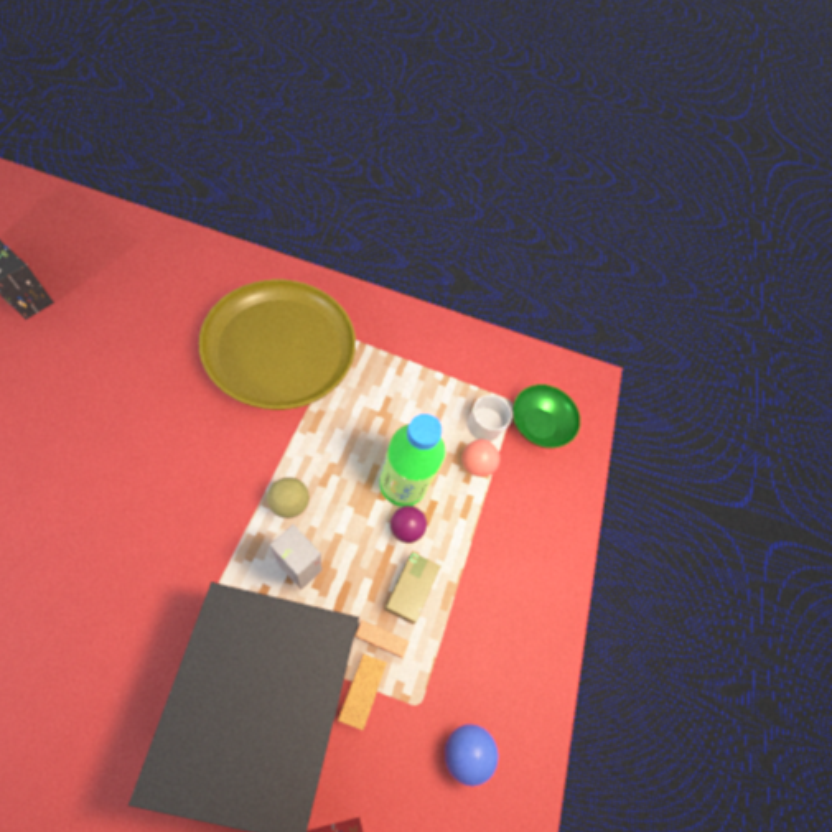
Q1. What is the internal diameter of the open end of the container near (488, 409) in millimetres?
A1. 43 mm

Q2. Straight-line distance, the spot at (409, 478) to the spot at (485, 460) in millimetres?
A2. 114 mm

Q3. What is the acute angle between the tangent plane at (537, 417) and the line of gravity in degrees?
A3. 89°

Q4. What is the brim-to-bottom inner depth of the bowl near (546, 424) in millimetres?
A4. 22 mm

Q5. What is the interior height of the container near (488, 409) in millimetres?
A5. 30 mm

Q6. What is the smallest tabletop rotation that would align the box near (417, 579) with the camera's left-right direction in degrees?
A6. 65°

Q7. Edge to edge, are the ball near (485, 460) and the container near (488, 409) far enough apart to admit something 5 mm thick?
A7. Yep

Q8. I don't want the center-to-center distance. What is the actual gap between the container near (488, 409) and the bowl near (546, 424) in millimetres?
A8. 7 mm

